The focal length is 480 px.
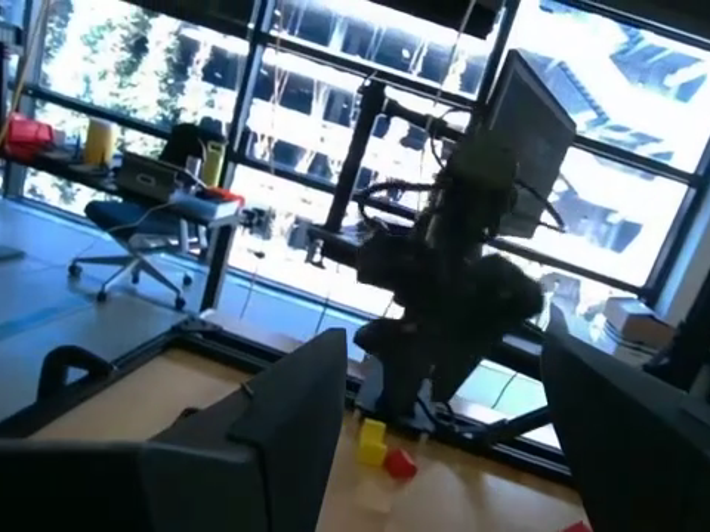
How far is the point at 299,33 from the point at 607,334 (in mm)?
2978

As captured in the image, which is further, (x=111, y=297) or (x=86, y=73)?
(x=86, y=73)

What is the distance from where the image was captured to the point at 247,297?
334.8 centimetres

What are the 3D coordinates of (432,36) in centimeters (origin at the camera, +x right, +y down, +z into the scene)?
(53.2, -156.0, 321.0)

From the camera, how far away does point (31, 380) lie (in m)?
2.074

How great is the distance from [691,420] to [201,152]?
9.161 ft

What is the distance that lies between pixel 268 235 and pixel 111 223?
103.0 cm

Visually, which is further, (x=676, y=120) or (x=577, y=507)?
(x=676, y=120)

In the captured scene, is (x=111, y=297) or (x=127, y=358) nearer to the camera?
(x=127, y=358)

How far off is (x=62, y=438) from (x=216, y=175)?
7.177ft

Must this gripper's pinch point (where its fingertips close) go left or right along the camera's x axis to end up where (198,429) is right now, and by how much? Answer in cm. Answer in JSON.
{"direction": "left", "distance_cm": 4.0}

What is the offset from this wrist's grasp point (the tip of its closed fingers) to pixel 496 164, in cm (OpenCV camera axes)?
(10.6, -11.0, 30.7)

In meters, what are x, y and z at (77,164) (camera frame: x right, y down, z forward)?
(-1.237, -0.454, 2.254)

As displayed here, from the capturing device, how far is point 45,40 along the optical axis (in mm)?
3613

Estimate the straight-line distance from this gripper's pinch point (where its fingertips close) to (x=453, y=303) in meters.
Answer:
0.285

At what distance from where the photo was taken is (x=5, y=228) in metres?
3.551

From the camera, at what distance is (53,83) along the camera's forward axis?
3.661 meters

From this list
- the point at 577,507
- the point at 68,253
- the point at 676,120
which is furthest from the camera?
the point at 68,253

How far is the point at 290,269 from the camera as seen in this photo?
358.1 cm

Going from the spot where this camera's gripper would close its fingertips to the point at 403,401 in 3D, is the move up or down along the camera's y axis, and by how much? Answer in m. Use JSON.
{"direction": "down", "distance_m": 0.184}

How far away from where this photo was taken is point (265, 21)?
336.3cm

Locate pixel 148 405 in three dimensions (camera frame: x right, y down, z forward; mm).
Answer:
(-262, 179, 633)

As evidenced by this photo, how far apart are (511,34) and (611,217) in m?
1.421

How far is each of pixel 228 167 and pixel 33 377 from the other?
1925 mm

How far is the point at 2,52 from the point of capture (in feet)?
6.875

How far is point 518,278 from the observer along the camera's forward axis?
0.359 meters

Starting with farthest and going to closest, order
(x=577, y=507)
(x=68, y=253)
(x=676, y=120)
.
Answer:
(x=68, y=253), (x=676, y=120), (x=577, y=507)
